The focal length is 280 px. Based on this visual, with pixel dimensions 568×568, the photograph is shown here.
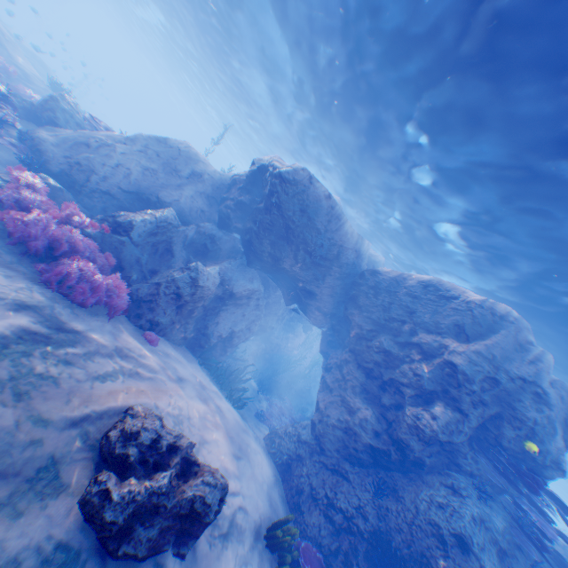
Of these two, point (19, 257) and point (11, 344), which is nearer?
point (11, 344)

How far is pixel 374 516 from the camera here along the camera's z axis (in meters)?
7.32

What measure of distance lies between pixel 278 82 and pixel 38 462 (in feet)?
63.6

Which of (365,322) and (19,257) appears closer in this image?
(19,257)

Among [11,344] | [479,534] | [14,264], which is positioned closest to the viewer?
[11,344]

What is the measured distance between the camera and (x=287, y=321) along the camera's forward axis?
720 inches

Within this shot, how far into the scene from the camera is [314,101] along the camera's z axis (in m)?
14.8

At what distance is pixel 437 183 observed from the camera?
1162 cm

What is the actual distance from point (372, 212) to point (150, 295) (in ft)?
52.1

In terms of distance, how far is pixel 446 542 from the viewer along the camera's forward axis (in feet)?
20.9

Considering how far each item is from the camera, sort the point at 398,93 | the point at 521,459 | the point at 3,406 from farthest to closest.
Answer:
the point at 398,93 > the point at 521,459 > the point at 3,406

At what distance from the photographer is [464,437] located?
7668mm

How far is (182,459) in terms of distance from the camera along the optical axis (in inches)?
162

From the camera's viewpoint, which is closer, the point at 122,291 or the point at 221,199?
the point at 122,291

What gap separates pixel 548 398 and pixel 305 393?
1652 cm

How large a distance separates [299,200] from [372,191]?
9.32 meters

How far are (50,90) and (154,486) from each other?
23.3 metres

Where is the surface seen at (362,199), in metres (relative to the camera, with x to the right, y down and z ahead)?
(5.26, -5.68, 19.03)

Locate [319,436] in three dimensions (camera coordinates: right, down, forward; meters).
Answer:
(1.15, 4.89, 9.12)

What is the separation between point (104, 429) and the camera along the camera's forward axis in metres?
4.22

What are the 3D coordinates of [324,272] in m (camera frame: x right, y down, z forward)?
(1.51, -0.42, 10.63)

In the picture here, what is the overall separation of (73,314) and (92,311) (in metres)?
0.57

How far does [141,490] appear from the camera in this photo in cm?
336
